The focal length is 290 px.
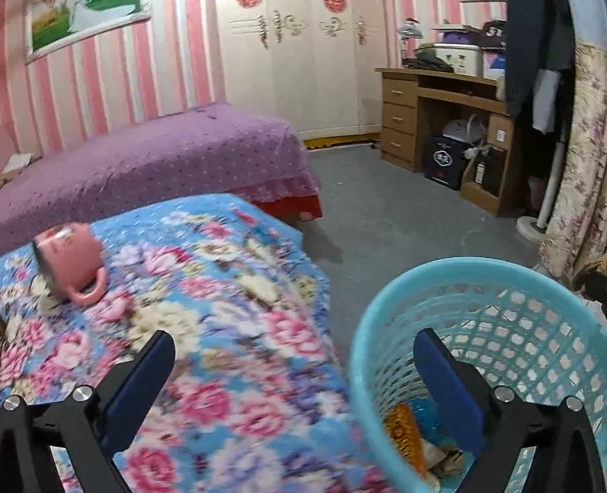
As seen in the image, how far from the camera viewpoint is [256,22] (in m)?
1.786

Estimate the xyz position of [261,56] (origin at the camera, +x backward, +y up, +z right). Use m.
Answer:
(-1.955, 1.509, -0.315)

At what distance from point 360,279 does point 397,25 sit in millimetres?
2549

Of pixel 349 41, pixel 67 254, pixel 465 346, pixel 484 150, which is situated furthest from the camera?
pixel 349 41

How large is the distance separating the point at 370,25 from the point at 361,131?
1100 mm

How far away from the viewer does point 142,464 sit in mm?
117

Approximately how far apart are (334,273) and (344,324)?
0.253 m

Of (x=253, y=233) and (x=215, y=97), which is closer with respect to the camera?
(x=253, y=233)

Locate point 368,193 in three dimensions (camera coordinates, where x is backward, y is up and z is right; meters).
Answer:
(-1.670, 0.312, 0.380)

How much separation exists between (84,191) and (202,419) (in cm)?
93.3

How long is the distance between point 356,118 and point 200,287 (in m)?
2.673

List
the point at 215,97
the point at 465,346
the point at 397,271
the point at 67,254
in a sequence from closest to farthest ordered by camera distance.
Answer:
the point at 67,254
the point at 465,346
the point at 397,271
the point at 215,97

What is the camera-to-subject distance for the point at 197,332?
0.201 meters

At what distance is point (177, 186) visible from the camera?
883 mm

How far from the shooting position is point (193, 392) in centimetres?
16.3

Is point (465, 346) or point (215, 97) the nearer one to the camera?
point (465, 346)

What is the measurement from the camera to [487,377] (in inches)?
11.40

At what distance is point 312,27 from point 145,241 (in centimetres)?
250.3

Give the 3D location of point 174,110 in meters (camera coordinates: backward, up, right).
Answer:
(-2.397, 1.319, -1.225)

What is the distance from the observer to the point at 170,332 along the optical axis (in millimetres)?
202

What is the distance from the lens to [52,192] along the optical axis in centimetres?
71.9

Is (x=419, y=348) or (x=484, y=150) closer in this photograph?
(x=419, y=348)

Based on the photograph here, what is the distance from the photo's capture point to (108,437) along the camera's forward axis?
5.1 cm
